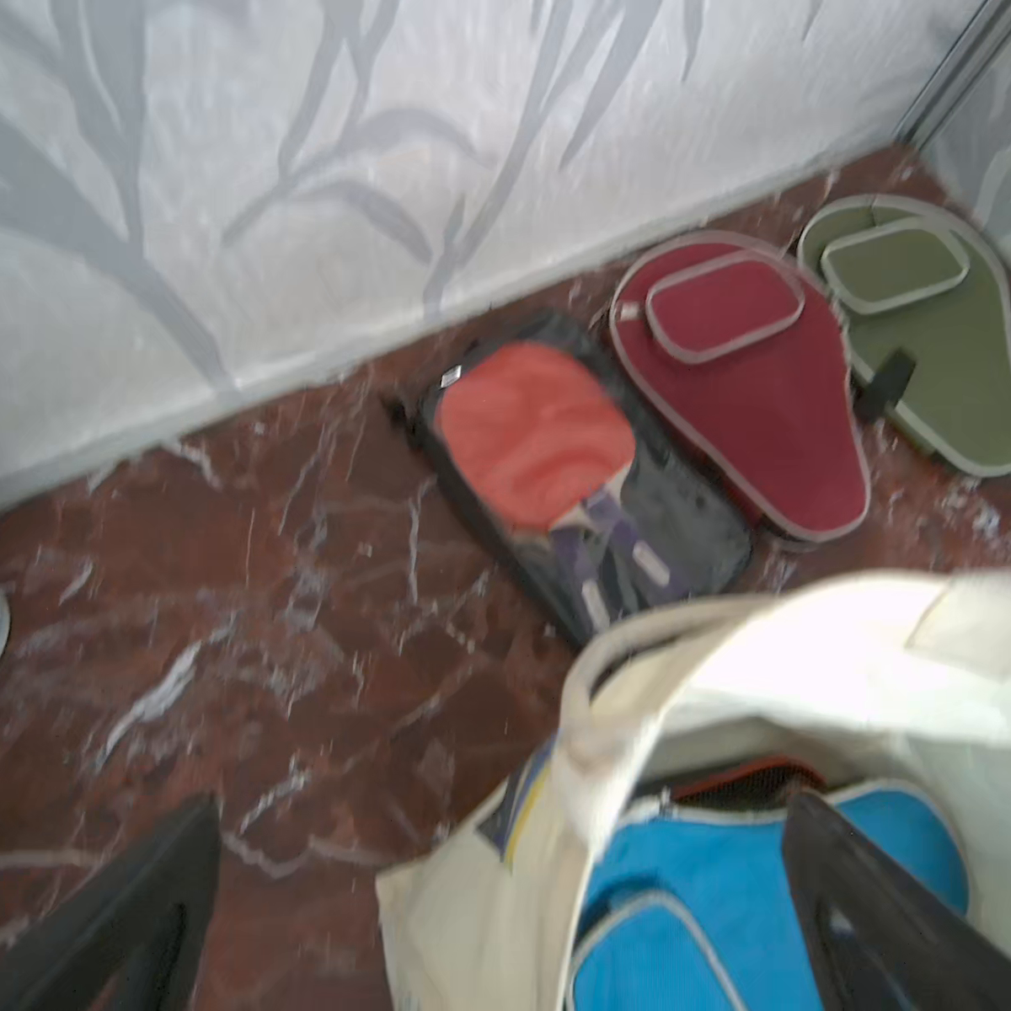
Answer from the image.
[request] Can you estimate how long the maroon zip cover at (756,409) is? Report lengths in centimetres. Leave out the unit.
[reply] 27.6
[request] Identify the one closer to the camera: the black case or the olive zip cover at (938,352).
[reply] black case
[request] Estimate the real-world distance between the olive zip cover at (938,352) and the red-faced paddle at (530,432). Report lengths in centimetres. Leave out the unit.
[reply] 39.3
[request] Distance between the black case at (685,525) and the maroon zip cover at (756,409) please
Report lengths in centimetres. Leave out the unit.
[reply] 11.5
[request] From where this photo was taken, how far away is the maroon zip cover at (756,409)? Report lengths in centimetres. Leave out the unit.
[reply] 47.5
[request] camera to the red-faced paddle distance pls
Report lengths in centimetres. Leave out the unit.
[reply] 47.4
